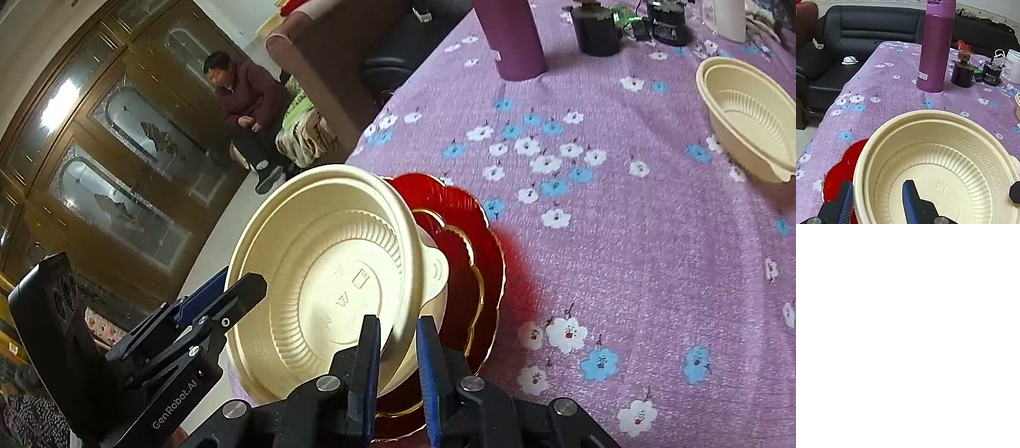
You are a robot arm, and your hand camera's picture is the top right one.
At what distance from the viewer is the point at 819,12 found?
1.569 metres

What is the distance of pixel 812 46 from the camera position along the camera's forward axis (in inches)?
53.69

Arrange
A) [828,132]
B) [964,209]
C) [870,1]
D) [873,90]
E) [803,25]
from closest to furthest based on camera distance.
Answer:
[964,209], [828,132], [873,90], [803,25], [870,1]

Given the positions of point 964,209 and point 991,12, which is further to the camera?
point 991,12

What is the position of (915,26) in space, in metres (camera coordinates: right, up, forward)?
(0.083, 0.717, 1.476)

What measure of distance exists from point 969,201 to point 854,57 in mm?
1493

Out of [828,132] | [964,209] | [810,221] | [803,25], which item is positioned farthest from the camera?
[803,25]

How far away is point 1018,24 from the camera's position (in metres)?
1.604

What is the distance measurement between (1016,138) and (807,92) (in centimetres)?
121.1

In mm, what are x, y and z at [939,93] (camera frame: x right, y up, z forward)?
(73, 42, 434)

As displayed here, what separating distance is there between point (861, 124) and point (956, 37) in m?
1.461

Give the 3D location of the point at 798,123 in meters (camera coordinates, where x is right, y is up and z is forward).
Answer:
(-0.851, -0.076, 1.307)

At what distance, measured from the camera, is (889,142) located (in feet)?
0.517

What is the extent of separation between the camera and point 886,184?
150mm

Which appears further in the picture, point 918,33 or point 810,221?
point 918,33

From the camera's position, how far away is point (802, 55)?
1.210 metres

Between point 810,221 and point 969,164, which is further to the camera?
point 969,164

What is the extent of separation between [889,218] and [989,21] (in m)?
1.909

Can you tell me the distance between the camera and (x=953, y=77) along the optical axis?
0.508 m

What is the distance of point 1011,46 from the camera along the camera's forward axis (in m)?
1.520

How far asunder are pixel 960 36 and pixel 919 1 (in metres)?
0.512

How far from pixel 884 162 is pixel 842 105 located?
223 millimetres

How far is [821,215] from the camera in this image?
0.254 ft
